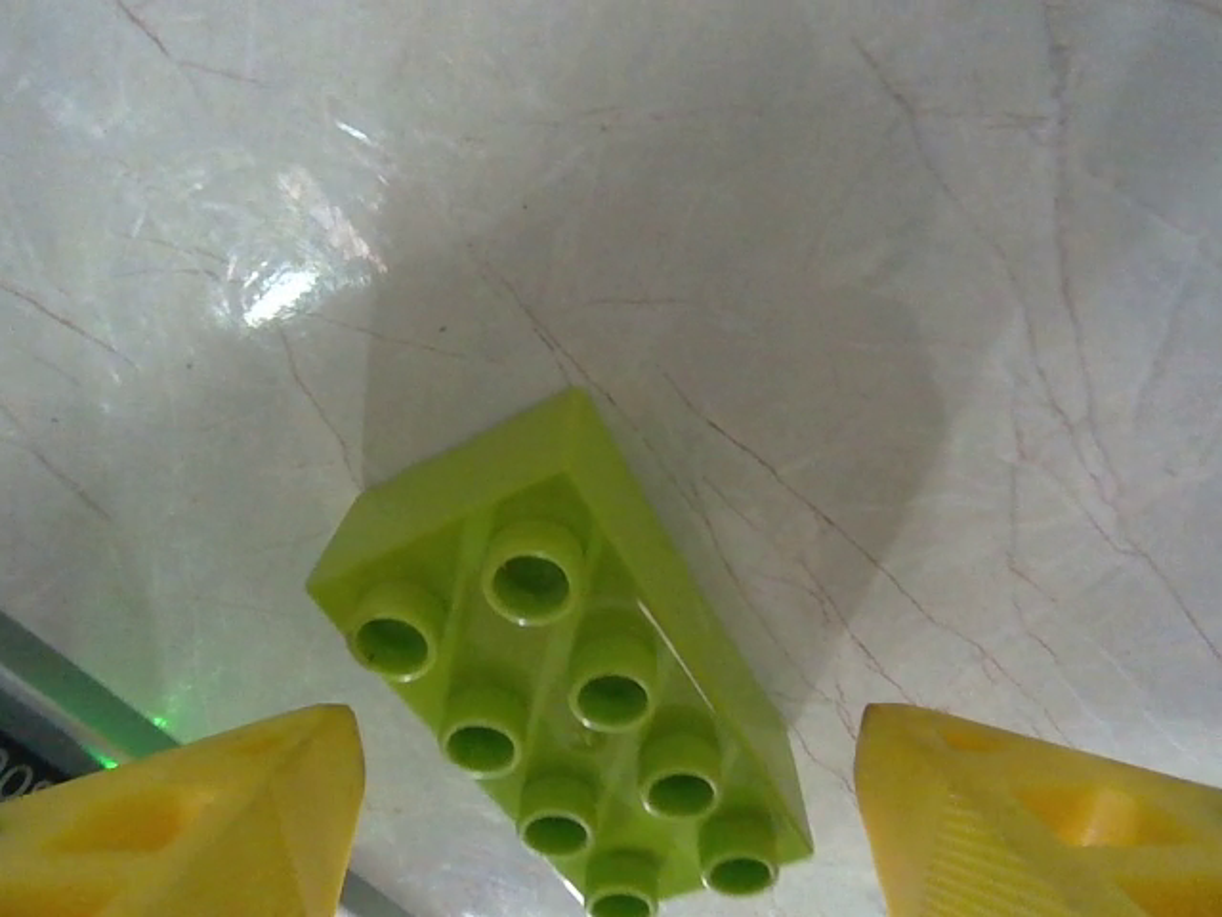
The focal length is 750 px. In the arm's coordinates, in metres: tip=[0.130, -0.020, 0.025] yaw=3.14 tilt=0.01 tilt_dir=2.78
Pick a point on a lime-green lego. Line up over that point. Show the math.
Lime-green lego: at (573, 669)
Where the gripper would land: (606, 744)
Offset right in the image ≈ -0.003 m
Offset up in the image ≈ 0.018 m
Image right, in the arm's axes = (cos(yaw), sin(yaw)) = (cos(3.14), sin(3.14)) = (-1.000, 0.002)
Image up, in the arm's axes = (-sin(yaw), cos(yaw)) = (-0.002, -1.000)
Move = offset right × image right + offset up × image up = -0.003 × (-1.000, 0.002) + 0.018 × (-0.002, -1.000) = (0.003, -0.018) m
Goal = tip + move = (0.130, -0.020) + (0.003, -0.018) = (0.133, -0.038) m
Distance to move = √(0.003² + (-0.018)²) = 0.018 m
Already lined up (within 0.02 m)? 0.018 < 0.02, so yes
